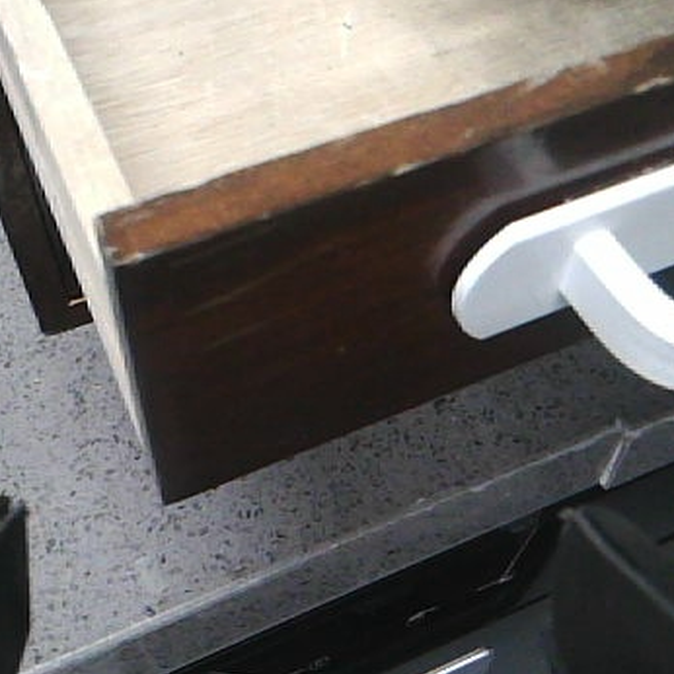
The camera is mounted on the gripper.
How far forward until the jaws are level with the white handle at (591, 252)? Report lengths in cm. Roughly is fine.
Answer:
Roughly 5 centimetres
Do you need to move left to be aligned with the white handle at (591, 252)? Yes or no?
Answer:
No
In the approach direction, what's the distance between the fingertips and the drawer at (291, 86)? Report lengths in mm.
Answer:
Roughly 180 millimetres
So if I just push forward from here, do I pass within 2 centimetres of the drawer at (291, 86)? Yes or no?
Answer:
No
